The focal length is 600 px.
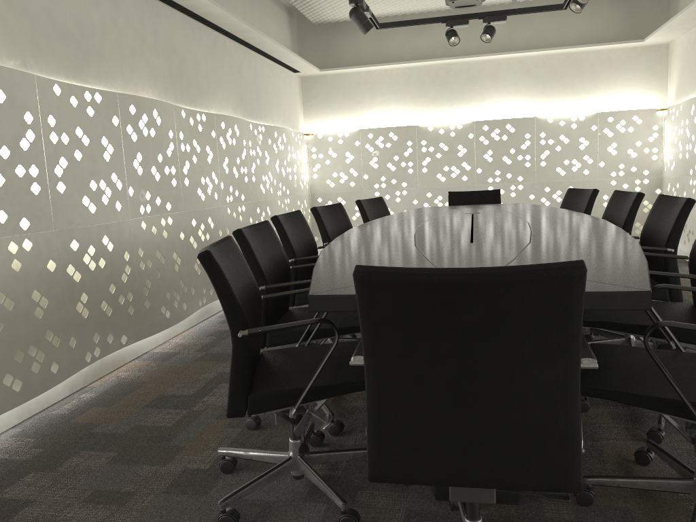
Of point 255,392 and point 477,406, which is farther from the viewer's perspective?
point 255,392

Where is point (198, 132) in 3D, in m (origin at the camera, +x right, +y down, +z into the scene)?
(-0.99, -0.85, 4.01)

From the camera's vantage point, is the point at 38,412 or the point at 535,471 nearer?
the point at 535,471

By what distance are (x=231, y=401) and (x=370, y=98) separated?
5.38 metres

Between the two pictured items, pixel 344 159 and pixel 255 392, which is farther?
pixel 344 159

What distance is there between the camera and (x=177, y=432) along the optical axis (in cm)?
227

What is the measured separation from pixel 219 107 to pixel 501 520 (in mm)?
3660

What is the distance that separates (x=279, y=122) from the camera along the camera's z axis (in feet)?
19.1

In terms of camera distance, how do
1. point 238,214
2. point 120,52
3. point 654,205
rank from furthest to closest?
point 238,214 → point 120,52 → point 654,205

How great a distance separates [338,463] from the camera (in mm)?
1958

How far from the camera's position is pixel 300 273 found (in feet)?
9.85

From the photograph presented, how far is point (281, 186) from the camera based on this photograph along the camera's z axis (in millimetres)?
5715

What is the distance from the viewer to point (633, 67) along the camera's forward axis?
592 centimetres

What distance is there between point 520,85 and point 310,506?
214 inches

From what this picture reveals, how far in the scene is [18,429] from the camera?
2.38 m

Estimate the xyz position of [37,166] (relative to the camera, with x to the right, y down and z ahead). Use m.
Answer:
(-1.29, -0.39, 2.50)

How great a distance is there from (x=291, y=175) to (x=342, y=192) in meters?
0.76

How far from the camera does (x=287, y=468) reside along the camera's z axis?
1785 mm

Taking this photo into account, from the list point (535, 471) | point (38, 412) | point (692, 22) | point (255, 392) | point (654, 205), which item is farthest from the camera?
point (692, 22)

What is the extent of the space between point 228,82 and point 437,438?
4027mm

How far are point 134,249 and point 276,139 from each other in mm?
2579

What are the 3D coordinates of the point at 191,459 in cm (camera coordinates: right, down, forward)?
(-53, 67, 204)

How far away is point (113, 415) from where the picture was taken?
2.47 m
